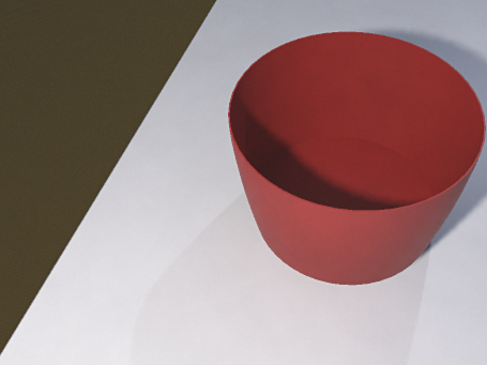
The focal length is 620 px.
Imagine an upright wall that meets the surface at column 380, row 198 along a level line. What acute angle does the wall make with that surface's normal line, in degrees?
0 degrees
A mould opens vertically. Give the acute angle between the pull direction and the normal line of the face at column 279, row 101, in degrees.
82 degrees
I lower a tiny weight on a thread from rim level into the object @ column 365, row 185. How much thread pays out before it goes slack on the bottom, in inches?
4 inches
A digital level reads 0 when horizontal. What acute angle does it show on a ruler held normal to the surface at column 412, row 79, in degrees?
6 degrees
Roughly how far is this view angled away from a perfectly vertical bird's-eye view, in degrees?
39 degrees
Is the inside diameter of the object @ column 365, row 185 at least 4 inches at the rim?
Yes
